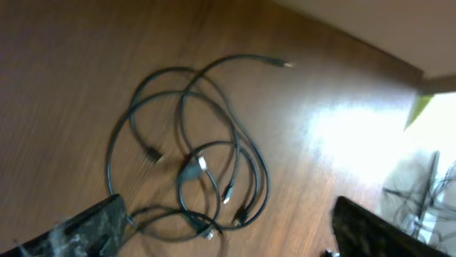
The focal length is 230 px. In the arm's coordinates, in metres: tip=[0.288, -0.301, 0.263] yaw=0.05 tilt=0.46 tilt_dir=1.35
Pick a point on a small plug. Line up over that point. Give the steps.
Small plug: pixel (230, 188)
Spot straight below the gripper: (203, 151)
Error right in the picture ≈ 0.043 m
Error up in the picture ≈ -0.060 m
Picture right, in the arm's axes = (cos(yaw), sin(yaw)) = (cos(0.05), sin(0.05)) = (0.999, 0.050)
Picture up, in the arm's axes = (-sin(yaw), cos(yaw)) = (-0.050, 0.999)
Move = error right * picture right + error up * picture up = 0.043 * (0.999, 0.050) + (-0.060) * (-0.050, 0.999) = (0.046, -0.058) m
Goal = tip + move = (0.288, -0.301) + (0.046, -0.058) = (0.334, -0.359) m
Length of the move = sqrt(0.046^2 + (-0.058)^2) = 0.074 m
Lined up before moving (within 0.02 m)? 0.074 >= 0.02, so no
